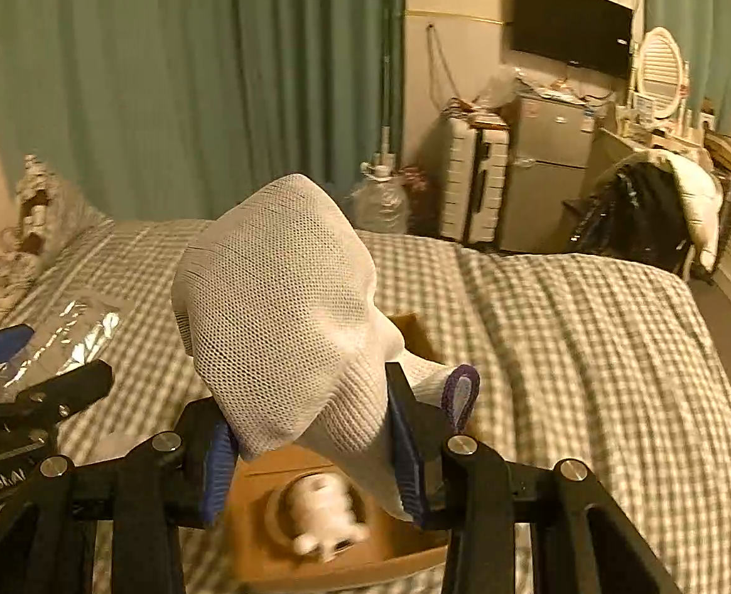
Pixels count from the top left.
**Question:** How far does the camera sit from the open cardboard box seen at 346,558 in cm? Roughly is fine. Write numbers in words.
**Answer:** twenty-seven centimetres

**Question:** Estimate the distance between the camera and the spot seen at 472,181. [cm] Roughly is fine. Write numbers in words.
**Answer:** one hundred sixty-nine centimetres

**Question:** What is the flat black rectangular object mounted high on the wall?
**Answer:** It is a flat-screen television.

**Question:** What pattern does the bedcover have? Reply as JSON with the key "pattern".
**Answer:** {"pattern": "checked"}

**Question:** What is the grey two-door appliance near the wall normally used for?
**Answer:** Keeping food and drinks cold

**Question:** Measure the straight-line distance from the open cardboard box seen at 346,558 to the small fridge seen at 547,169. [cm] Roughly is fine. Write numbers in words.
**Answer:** one hundred eighty centimetres

